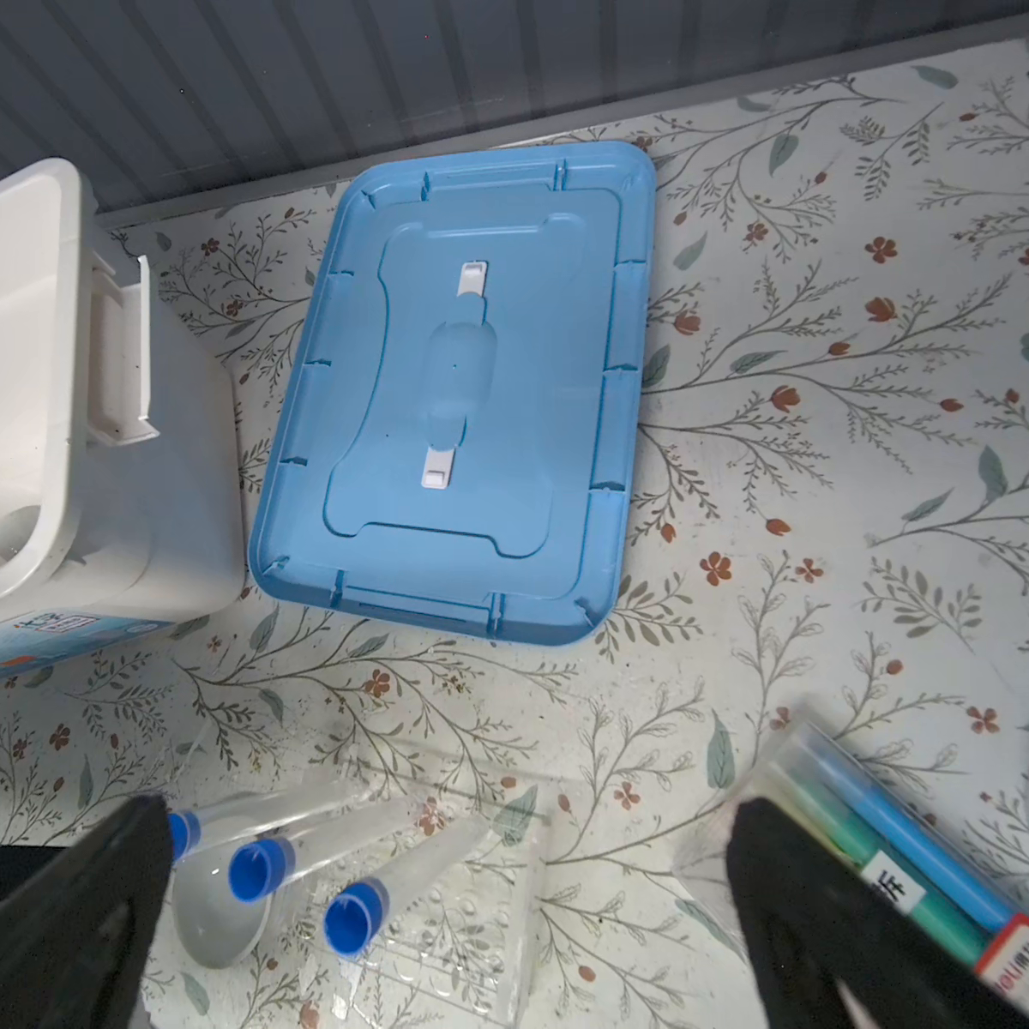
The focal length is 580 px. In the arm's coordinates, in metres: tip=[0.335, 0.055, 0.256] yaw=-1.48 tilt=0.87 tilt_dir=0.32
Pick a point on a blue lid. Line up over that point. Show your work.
Blue lid: at (477, 391)
Going straight down, the gripper lands at: (564, 768)
Error right in the image ≈ -0.040 m
Error up in the image ≈ 0.221 m
Image right, in the arm's axes = (cos(yaw), sin(yaw)) = (cos(-1.48), sin(-1.48)) = (0.091, -0.996)
Image up, in the arm's axes = (-sin(yaw), cos(yaw)) = (0.996, 0.091)
Move = error right × image right + error up × image up = -0.040 × (0.091, -0.996) + 0.221 × (0.996, 0.091) = (0.216, 0.060) m
Target = tip + move = (0.335, 0.055) + (0.216, 0.060) = (0.551, 0.115) m
Distance to move = √(0.216² + 0.060²) = 0.224 m
Already lined up (within 0.02 m)? 0.224 ≥ 0.02, so no
